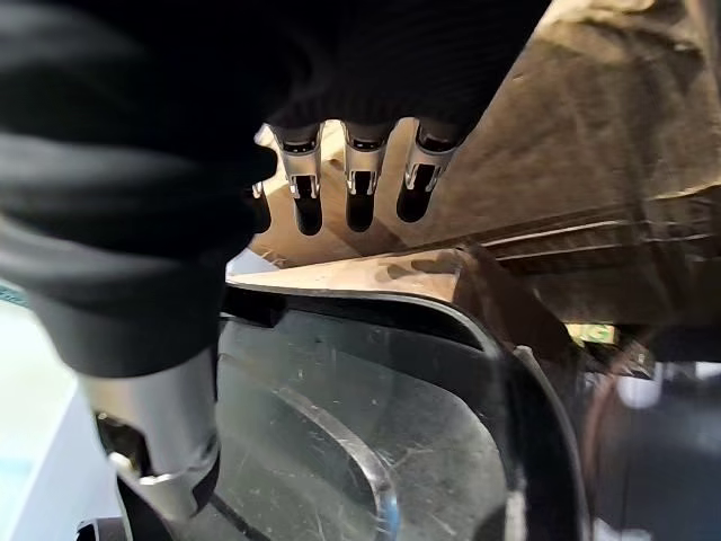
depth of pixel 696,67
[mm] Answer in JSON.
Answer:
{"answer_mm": 124}
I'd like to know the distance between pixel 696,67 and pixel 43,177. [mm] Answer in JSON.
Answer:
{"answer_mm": 192}
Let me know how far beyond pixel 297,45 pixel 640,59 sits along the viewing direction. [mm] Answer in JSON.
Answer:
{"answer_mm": 73}
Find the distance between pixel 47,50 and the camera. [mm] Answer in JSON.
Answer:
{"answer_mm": 37}
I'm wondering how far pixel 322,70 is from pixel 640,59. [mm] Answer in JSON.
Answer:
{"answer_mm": 136}
